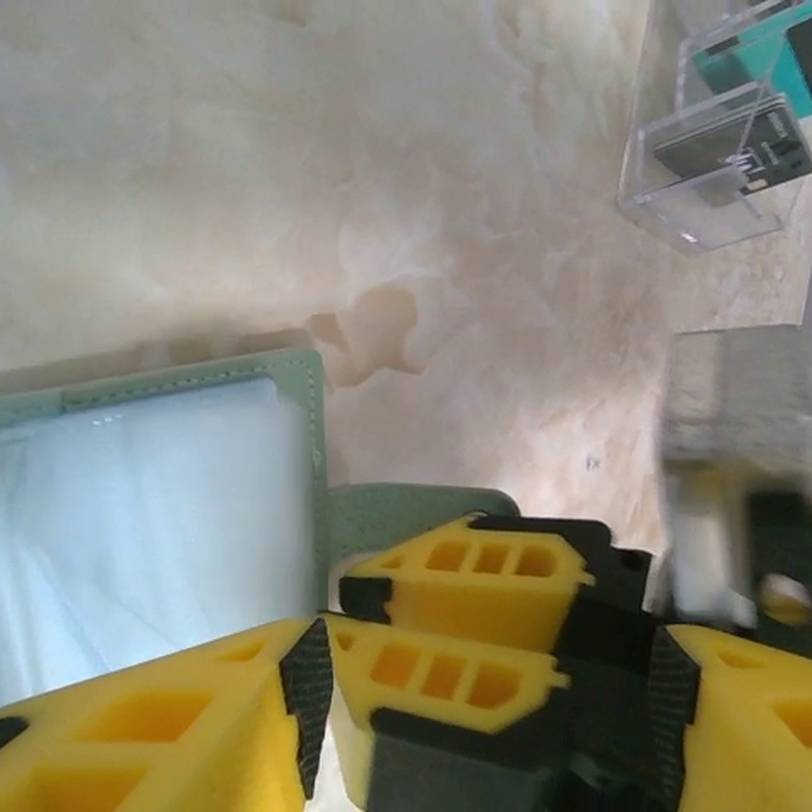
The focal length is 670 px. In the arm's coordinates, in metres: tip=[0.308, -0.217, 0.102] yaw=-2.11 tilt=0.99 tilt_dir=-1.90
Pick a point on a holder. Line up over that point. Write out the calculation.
Holder: at (144, 491)
Spot straight below the gripper: (179, 521)
Gap right in the image ≈ -0.007 m
Gap up in the image ≈ 0.009 m
Image right, in the arm's axes = (cos(yaw), sin(yaw)) = (cos(-2.11), sin(-2.11)) = (-0.513, -0.858)
Image up, in the arm's axes = (-sin(yaw), cos(yaw)) = (0.858, -0.513)
Move = gap right × image right + gap up × image up = -0.007 × (-0.513, -0.858) + 0.009 × (0.858, -0.513) = (0.011, 0.001) m
Target = tip + move = (0.308, -0.217) + (0.011, 0.001) = (0.319, -0.216) m
Length of the move = √(0.011² + 0.001²) = 0.011 m
Already lined up (within 0.02 m)? 0.011 < 0.02, so yes
